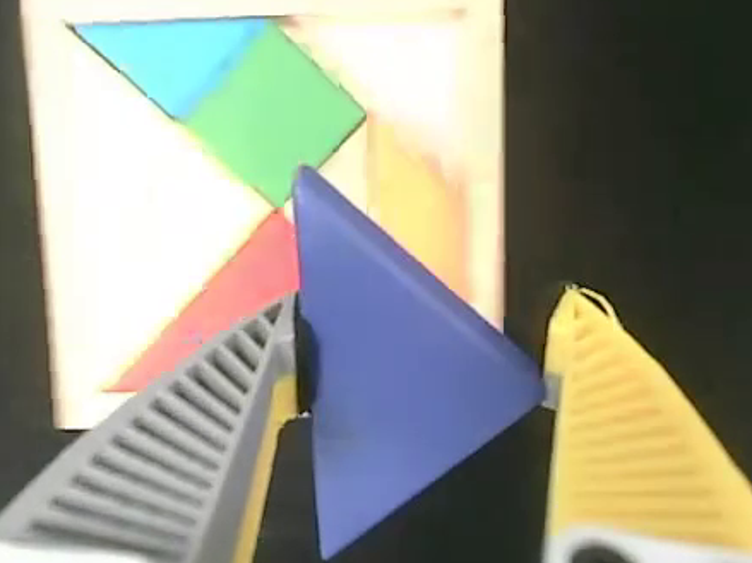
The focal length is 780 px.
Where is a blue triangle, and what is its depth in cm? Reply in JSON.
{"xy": [173, 60], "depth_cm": 19.9}
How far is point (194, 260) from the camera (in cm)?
20.8
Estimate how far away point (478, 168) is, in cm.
21.0
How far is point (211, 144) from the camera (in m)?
0.20
